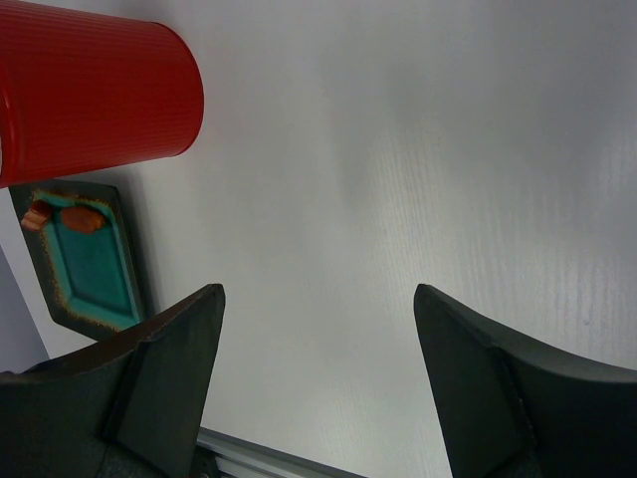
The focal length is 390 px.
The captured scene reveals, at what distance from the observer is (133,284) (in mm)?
409

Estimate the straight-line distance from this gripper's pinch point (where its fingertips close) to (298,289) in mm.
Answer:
172

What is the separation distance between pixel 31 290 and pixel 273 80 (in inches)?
21.42

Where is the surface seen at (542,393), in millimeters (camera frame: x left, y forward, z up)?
(-36, 64, -25)

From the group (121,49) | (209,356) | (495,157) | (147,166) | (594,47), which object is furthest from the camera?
(147,166)

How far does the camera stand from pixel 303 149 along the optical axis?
0.901 feet

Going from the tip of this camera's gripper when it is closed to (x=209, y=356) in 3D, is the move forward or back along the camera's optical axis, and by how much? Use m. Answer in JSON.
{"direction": "back", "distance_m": 0.018}

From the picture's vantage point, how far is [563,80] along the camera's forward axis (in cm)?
19.0

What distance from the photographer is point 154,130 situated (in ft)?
0.915

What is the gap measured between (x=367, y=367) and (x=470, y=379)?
0.225 m

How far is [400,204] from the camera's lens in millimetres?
253

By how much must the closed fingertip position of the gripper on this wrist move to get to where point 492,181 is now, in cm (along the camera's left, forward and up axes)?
(-9.8, 7.2, 5.4)

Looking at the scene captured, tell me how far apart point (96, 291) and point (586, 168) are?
0.499 metres

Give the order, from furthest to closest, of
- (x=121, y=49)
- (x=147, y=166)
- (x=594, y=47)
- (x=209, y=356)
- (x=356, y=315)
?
(x=147, y=166)
(x=356, y=315)
(x=121, y=49)
(x=594, y=47)
(x=209, y=356)

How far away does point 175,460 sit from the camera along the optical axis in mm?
101

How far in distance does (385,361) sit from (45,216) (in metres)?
0.414

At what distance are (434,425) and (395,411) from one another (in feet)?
0.102

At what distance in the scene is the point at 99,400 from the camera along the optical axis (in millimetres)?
67

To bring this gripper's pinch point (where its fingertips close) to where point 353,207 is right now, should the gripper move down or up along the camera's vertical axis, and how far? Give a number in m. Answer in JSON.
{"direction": "up", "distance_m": 0.044}

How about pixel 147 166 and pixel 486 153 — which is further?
pixel 147 166

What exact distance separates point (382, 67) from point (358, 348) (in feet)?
0.665

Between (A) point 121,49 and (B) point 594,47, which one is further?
(A) point 121,49

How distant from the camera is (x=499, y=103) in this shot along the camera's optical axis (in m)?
0.207

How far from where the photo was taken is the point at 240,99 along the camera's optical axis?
0.941 feet

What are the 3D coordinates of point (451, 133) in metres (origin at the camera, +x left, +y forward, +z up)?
(-0.074, 0.223, 0.063)

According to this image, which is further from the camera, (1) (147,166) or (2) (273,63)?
(1) (147,166)

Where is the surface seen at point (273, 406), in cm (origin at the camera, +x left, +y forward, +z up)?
(4.9, 38.6, -16.3)
